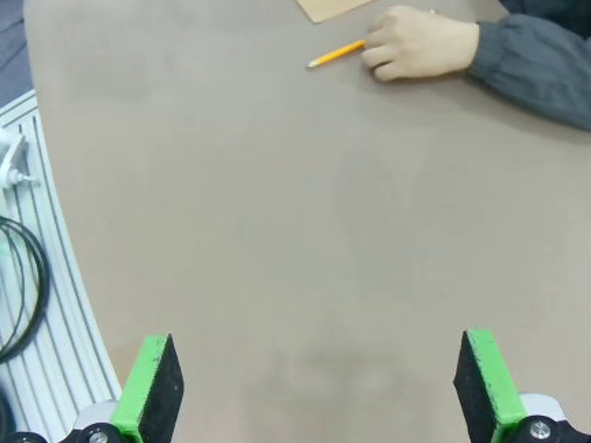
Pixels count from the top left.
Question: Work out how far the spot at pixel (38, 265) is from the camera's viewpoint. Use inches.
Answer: 25.1

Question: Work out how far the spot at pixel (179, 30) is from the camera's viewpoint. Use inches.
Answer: 23.2

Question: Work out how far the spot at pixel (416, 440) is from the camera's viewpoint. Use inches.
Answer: 16.2

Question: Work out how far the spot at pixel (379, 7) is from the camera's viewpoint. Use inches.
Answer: 22.7

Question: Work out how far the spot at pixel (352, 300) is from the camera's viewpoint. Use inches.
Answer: 18.2

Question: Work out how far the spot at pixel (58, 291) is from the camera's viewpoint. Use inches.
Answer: 25.0

